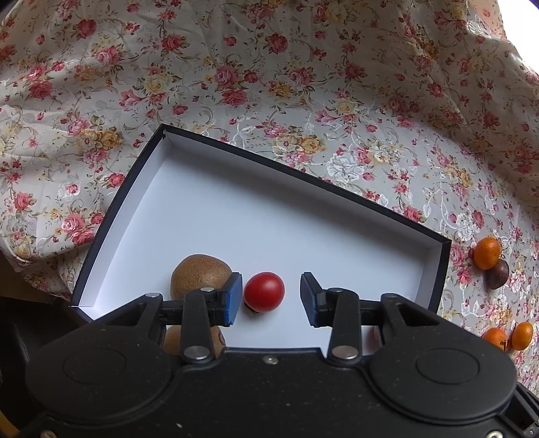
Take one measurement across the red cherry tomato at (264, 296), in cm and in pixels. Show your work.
True span: about 3.5 cm
Edge pixels: (264, 271), (264, 313)
Span in pixels = 313 - 271 = 42 px
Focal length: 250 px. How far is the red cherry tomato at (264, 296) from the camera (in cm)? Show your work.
Distance = focal length * true span / span in pixels = 250 * 3.5 / 42 = 20.8 cm
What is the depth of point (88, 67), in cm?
17.7
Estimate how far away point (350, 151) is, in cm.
27.9
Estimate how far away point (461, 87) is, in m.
0.24
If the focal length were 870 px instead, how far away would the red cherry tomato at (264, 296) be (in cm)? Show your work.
Distance = focal length * true span / span in pixels = 870 * 3.5 / 42 = 72.5 cm
